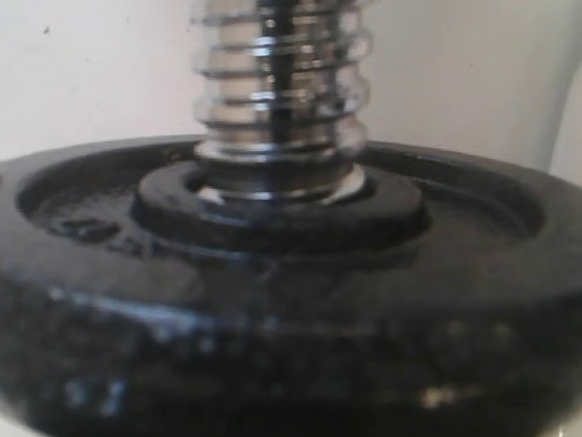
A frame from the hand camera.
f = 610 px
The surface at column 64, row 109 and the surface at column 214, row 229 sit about 82mm from each other.
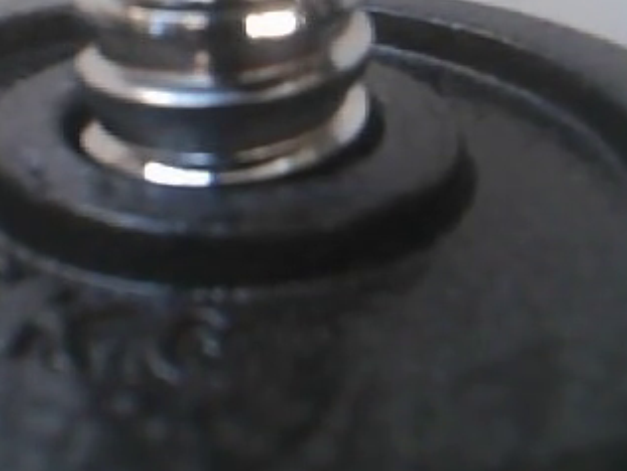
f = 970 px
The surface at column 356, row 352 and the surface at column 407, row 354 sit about 4mm from each other.
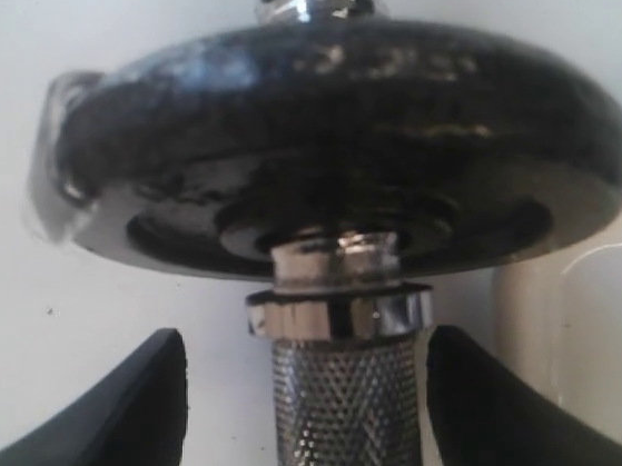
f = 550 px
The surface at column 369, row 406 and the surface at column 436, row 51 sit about 54mm from each other.
